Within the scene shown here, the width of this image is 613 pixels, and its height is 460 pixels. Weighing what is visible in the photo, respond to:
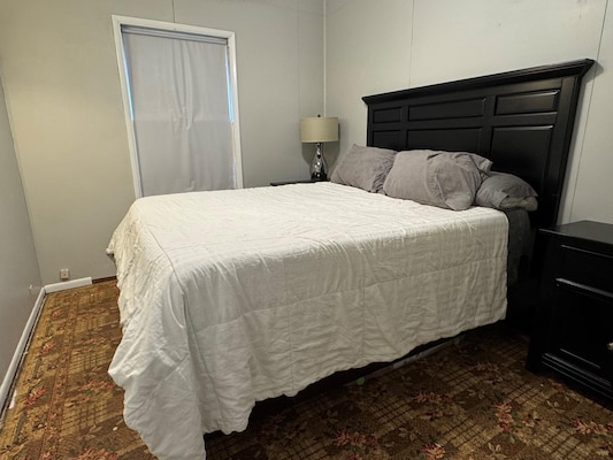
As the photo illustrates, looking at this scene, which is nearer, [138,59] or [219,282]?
[219,282]

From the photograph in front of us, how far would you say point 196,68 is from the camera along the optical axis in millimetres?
3185

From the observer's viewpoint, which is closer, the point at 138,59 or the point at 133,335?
the point at 133,335

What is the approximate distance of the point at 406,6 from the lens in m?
2.75

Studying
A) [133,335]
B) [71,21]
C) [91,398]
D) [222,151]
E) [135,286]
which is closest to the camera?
[133,335]

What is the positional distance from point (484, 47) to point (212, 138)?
96.9 inches

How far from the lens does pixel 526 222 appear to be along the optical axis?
1929 millimetres

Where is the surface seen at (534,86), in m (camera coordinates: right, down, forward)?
(1.34, -0.85, 1.99)

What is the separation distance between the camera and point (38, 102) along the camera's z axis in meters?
2.57

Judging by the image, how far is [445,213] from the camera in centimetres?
184

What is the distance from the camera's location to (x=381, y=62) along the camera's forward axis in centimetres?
308

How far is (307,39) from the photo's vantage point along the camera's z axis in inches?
143

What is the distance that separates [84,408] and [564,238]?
7.85ft

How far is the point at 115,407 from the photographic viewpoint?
1.60 m

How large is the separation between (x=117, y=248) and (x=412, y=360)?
1911 millimetres

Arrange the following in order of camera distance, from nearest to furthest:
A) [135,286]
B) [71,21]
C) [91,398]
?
[135,286] → [91,398] → [71,21]

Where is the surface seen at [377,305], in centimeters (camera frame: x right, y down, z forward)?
(30, 32, 143)

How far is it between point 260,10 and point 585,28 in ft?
8.92

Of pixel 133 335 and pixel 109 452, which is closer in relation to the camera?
pixel 133 335

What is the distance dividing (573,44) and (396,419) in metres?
2.18

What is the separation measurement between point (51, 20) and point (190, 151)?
1405 millimetres

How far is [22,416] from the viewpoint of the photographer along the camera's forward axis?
1538mm

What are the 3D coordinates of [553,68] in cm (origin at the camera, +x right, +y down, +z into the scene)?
(136, -89, 186)
